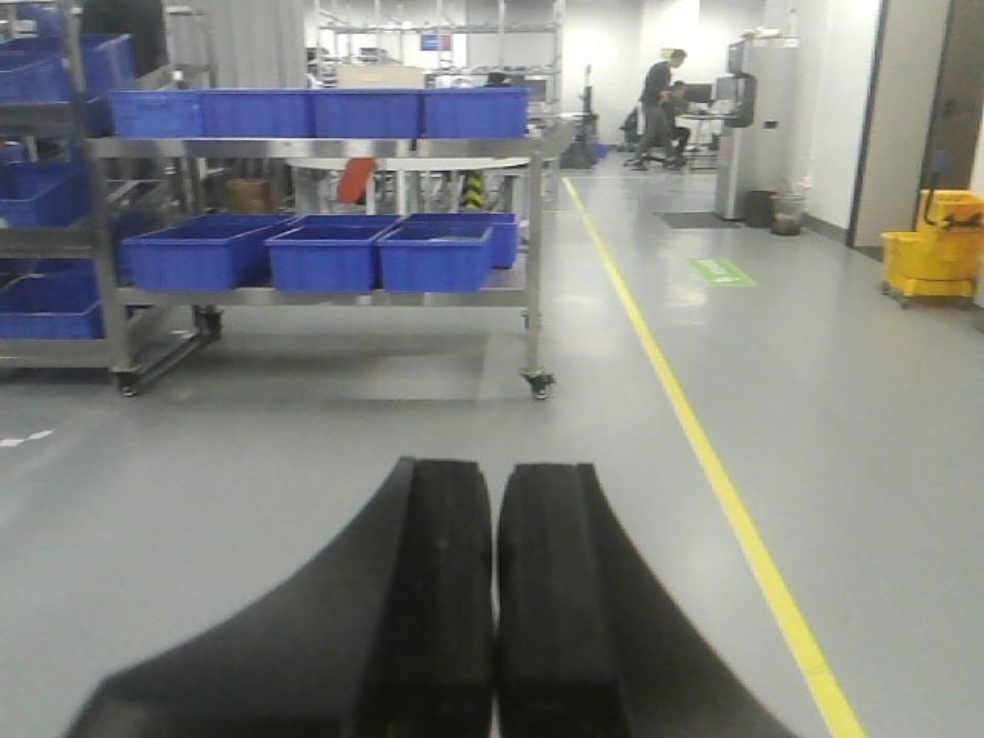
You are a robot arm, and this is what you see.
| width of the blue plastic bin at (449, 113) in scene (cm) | 16.1 |
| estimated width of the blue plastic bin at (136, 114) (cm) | 15.2 |
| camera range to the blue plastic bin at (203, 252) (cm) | 249.7 |
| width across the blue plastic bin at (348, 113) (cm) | 15.2 |
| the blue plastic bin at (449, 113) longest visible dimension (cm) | 33.3 |
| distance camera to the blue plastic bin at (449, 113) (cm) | 244.5 |
